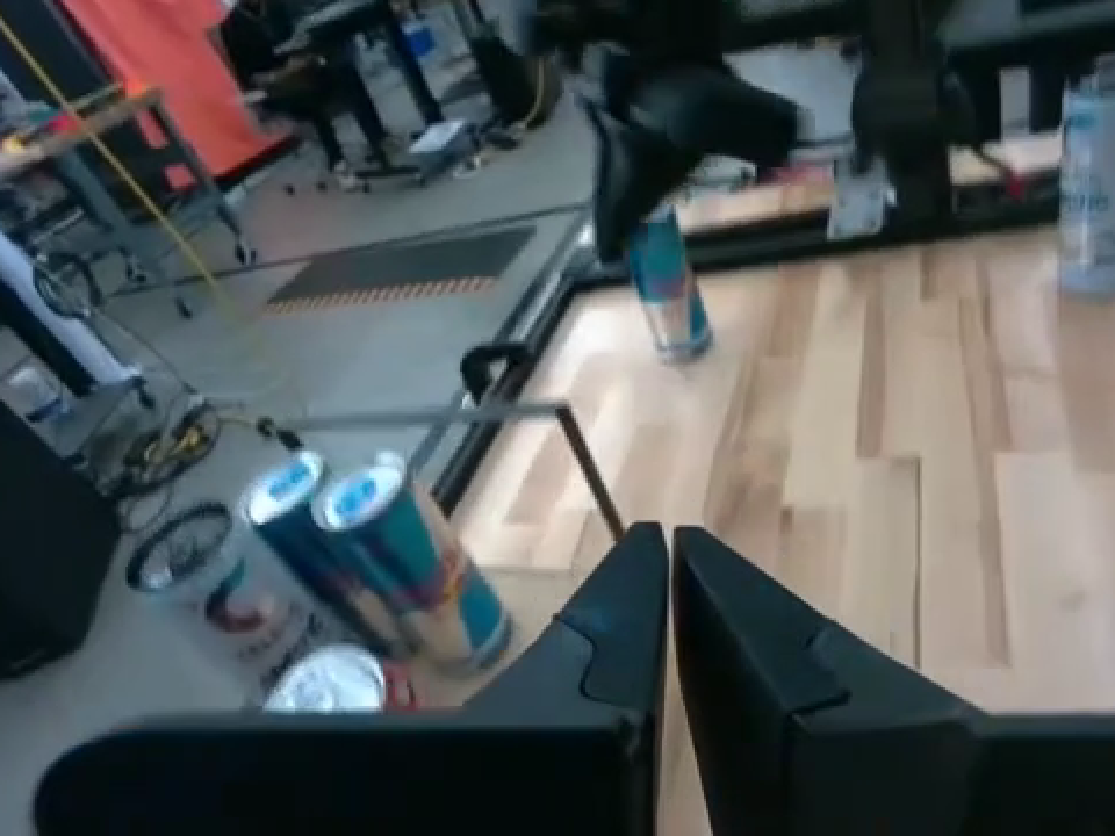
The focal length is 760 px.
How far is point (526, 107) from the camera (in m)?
4.381
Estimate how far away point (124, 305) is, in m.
4.293
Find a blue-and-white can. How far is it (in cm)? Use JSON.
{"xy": [665, 284], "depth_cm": 63.1}
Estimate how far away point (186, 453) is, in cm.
276.5
